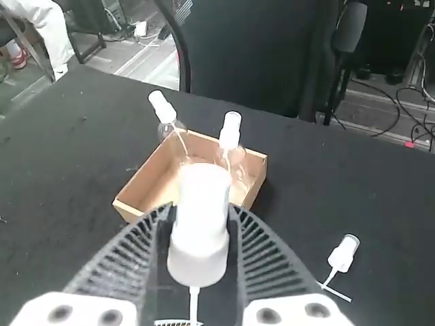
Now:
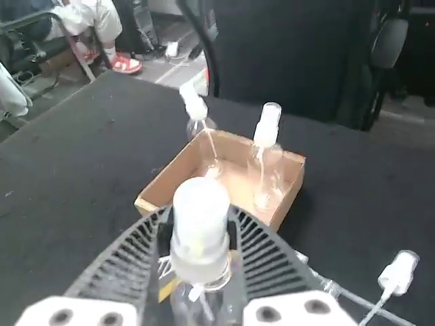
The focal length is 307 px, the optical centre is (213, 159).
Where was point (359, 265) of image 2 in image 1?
[312, 247]
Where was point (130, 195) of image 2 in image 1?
[107, 195]
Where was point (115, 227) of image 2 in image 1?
[94, 227]
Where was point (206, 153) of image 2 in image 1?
[178, 152]
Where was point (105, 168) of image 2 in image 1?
[81, 168]
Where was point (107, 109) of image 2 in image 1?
[78, 106]
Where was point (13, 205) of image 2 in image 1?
out of view
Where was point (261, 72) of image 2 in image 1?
[228, 63]
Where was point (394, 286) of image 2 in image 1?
[339, 266]
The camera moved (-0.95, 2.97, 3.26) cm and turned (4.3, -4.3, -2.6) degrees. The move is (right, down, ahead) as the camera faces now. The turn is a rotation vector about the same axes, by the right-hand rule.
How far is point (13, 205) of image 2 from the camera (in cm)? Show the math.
In image 1: out of view, so can't triangulate
Depth by eye ≈ 45.8 cm
